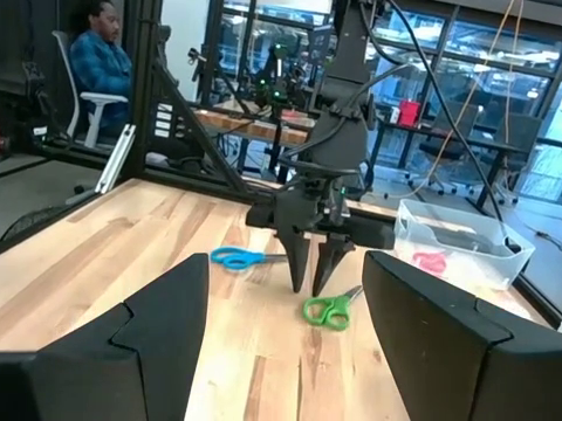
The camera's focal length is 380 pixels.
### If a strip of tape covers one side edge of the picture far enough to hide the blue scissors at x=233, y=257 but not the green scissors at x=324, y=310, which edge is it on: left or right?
left

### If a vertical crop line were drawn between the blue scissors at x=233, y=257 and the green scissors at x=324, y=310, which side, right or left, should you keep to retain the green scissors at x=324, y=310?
right

